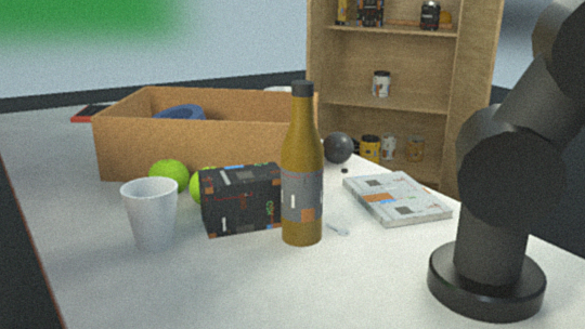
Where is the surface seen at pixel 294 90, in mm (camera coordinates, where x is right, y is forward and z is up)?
(3, 643, 96)

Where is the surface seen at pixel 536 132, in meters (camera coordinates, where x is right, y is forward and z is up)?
(0.247, 0.475, 0.033)

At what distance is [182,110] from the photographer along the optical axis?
1.06m

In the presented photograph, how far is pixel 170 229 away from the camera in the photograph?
696 mm

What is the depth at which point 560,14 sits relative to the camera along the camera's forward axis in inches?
17.59

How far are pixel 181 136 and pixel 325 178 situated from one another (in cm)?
27.4

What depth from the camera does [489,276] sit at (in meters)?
0.55

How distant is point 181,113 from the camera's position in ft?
3.49

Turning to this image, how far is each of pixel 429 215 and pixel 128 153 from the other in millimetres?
537

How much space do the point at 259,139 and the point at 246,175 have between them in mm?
149

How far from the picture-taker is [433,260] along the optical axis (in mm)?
600

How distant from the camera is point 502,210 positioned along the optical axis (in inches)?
19.56

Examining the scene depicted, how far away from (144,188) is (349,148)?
16.62 inches

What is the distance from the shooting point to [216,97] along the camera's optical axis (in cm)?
111.7

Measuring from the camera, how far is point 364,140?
213.3 centimetres

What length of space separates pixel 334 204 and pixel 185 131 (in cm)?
28.8

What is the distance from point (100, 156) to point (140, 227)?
0.29 metres

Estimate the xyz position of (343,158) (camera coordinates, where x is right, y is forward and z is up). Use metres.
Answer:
(0.104, 0.986, 0.012)
